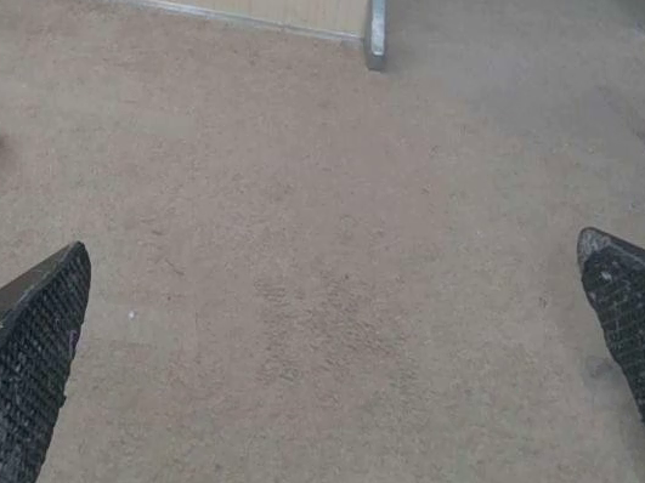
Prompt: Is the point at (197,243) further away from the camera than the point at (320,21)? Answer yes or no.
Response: no

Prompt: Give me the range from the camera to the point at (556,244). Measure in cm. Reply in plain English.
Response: Close to 88.6 cm.

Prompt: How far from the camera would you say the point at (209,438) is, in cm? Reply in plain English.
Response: Roughly 53.5 cm from the viewpoint.

